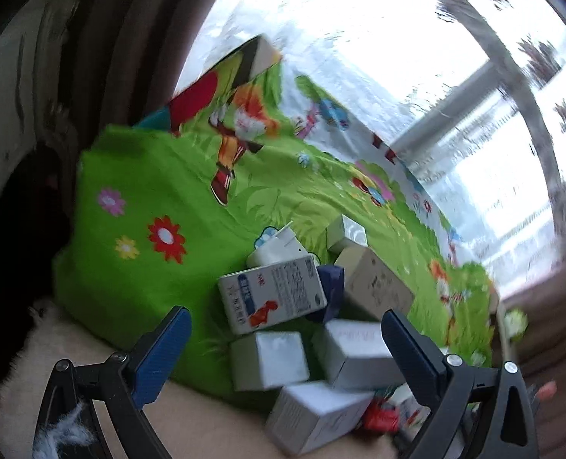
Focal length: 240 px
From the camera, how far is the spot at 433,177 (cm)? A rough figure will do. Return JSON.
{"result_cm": 61}
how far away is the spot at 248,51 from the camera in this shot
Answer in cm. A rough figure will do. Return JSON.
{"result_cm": 24}
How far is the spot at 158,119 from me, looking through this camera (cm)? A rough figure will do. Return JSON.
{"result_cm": 19}
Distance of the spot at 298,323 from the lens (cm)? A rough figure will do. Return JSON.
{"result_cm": 21}
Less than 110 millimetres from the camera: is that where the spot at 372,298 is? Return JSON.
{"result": false}
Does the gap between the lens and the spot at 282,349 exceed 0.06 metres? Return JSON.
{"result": true}
